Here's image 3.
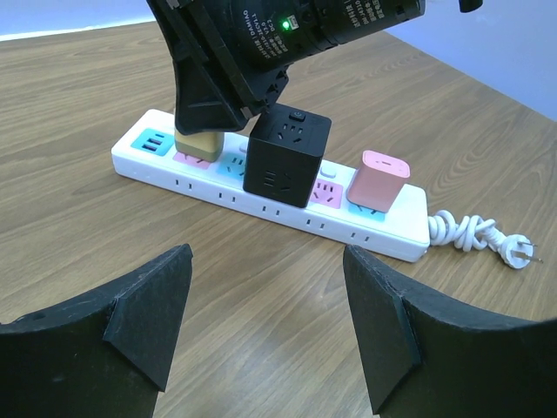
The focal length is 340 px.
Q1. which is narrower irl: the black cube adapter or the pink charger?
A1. The pink charger

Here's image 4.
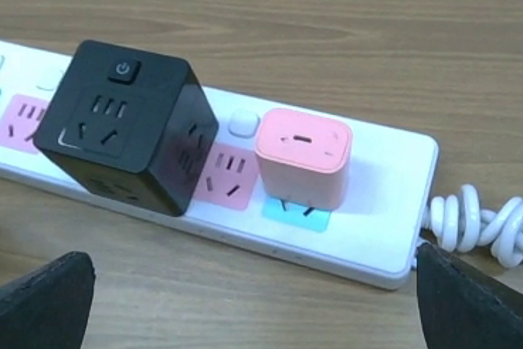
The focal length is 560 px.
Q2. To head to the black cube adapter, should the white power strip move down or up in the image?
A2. Up

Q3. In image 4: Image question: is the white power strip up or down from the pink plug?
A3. Down

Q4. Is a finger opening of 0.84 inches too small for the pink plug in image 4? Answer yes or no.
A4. Yes

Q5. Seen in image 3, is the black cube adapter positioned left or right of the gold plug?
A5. Right

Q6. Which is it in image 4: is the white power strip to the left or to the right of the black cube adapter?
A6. Right

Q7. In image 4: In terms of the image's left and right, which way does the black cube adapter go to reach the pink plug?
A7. Right

